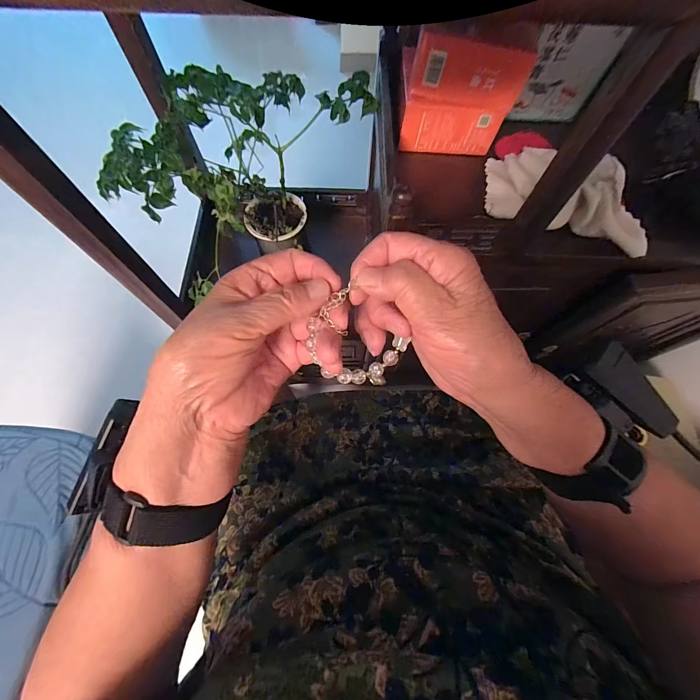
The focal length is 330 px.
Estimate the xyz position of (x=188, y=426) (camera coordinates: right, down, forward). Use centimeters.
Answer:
(-8.4, 4.0, 17.0)

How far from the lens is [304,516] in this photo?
1.210ft

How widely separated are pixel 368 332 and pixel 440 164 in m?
0.400

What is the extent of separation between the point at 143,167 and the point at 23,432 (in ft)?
1.538

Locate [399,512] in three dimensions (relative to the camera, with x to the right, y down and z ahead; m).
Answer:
(0.050, 0.164, 0.330)

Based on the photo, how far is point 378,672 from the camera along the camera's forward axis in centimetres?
14.9

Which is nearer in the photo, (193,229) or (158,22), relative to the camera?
(193,229)

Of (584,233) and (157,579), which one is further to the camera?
(584,233)

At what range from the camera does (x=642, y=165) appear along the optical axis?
0.438 meters

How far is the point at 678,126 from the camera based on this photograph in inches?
15.70

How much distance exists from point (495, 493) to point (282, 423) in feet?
0.943

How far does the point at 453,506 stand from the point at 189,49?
2.334m

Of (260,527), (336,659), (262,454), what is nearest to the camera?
(336,659)

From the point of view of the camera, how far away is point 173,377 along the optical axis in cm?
16.0

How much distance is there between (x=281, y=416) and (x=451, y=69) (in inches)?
18.90

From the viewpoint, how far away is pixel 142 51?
455mm

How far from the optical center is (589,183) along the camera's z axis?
0.384 metres

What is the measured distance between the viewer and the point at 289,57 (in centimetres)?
173.9

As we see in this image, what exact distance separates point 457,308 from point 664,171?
0.503 meters

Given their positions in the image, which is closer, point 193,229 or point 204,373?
point 204,373

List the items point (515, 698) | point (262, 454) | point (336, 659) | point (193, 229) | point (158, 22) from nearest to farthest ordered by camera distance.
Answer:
point (515, 698)
point (336, 659)
point (262, 454)
point (193, 229)
point (158, 22)

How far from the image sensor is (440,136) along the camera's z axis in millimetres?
442

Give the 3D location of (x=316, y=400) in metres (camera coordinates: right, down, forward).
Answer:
(-0.052, 0.077, 0.500)
